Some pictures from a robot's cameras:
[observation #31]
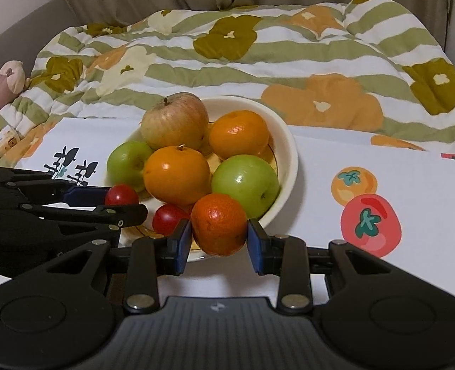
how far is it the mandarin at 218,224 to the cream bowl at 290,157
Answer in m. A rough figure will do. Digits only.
0.12
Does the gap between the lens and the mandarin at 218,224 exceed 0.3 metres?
No
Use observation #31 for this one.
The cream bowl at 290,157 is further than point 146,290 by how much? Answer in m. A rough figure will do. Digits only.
0.17
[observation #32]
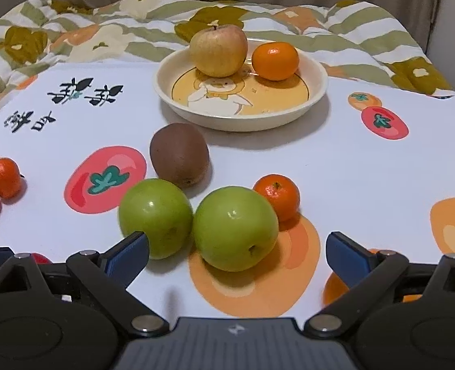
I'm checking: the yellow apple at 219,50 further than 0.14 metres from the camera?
Yes
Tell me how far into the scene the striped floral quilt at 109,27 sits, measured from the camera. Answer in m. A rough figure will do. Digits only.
0.96
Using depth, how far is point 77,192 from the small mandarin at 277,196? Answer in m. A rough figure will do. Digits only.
0.18
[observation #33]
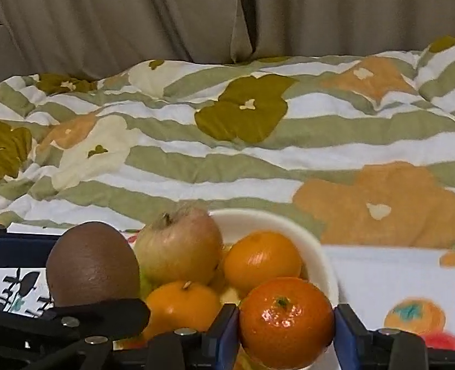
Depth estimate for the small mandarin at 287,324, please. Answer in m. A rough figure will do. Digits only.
0.12
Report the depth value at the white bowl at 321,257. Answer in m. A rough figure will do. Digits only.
0.30
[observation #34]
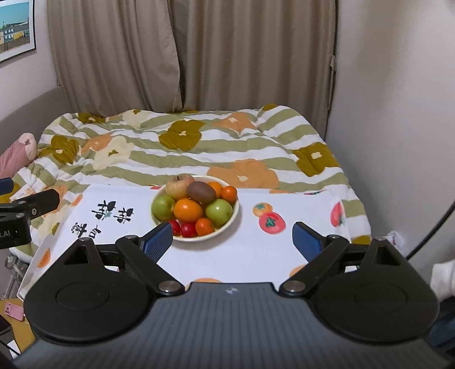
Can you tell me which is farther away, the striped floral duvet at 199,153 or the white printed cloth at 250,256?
striped floral duvet
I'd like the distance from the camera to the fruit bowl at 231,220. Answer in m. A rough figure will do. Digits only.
0.42
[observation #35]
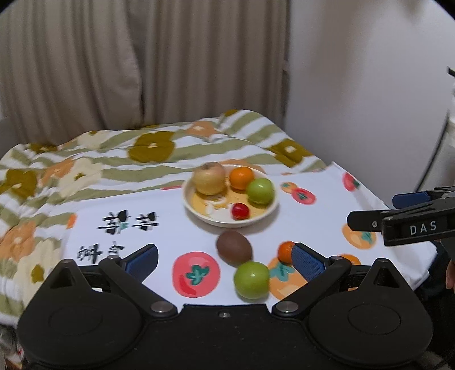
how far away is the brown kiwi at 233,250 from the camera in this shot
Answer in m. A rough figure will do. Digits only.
0.32
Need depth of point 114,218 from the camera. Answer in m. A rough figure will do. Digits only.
0.40
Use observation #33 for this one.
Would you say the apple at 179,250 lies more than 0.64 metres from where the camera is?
No
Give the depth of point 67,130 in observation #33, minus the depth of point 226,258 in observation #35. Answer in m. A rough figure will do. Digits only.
0.83
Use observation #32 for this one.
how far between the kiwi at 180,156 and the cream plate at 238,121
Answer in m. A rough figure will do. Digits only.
0.06
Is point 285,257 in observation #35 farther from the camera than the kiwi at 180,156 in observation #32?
Yes
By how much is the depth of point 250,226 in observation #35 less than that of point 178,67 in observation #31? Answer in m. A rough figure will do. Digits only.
0.38
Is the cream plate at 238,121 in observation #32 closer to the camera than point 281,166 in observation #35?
Yes
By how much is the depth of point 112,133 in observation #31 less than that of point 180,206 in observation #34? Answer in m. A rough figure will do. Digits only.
0.06
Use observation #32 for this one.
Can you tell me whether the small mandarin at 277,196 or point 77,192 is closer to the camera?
small mandarin at 277,196
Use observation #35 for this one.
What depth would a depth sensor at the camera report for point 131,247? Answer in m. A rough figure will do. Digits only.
0.35
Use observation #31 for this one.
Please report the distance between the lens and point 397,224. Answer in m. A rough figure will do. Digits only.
0.20
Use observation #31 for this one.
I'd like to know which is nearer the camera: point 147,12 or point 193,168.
point 193,168
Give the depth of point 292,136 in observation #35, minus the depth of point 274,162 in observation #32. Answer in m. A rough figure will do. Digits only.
1.20
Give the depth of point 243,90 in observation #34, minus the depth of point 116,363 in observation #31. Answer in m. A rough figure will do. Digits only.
1.35
